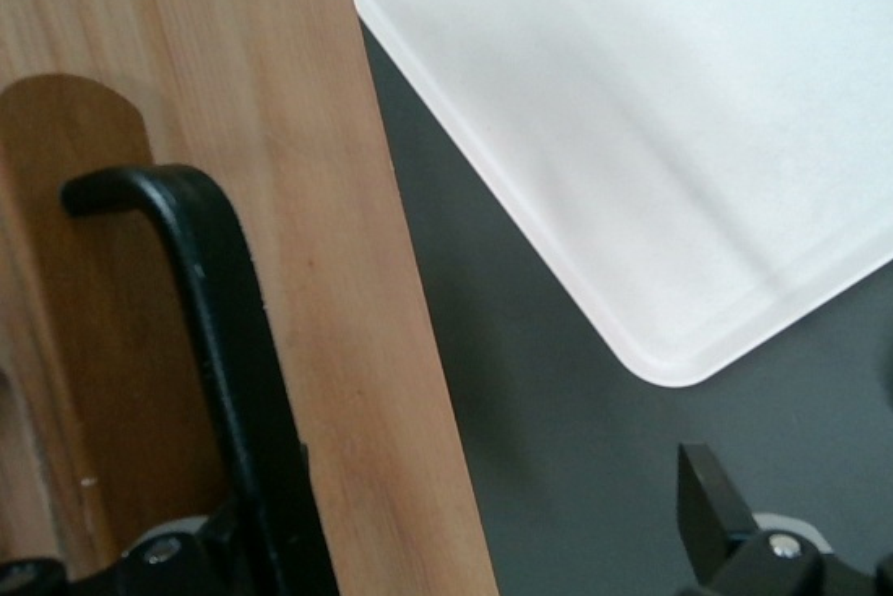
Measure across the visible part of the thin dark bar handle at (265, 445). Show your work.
True size ~ 8.9 cm
Opposite edges: (130, 168), (338, 595)
Size in pixels = sqrt((338 - 130)**2 + (595 - 168)**2) = 475 px
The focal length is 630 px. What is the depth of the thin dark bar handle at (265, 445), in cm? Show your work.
Distance = focal length * true size / size in pixels = 630 * 8.9 / 475 = 11.8 cm
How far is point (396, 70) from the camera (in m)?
0.395
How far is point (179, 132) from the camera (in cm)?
15.1
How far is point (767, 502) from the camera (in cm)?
33.9
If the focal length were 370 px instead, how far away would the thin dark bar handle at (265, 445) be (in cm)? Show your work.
Distance = focal length * true size / size in pixels = 370 * 8.9 / 475 = 6.9 cm
